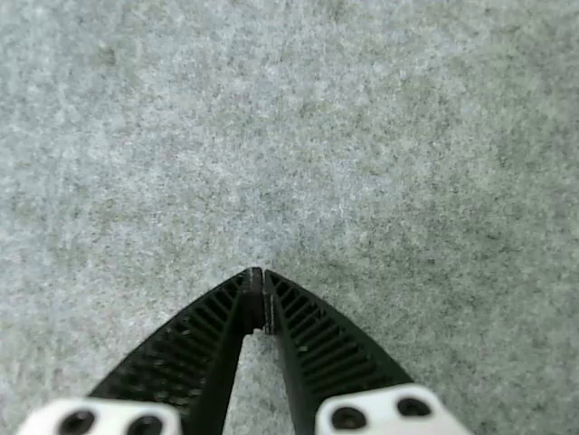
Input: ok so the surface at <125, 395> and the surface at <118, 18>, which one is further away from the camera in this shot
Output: surface at <118, 18>
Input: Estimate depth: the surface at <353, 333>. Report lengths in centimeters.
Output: 9.4
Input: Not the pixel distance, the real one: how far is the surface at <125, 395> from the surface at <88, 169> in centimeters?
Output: 8.8
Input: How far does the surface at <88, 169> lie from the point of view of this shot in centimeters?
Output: 14.1
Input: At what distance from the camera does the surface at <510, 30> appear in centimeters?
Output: 12.5
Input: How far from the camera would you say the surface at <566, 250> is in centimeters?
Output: 11.9
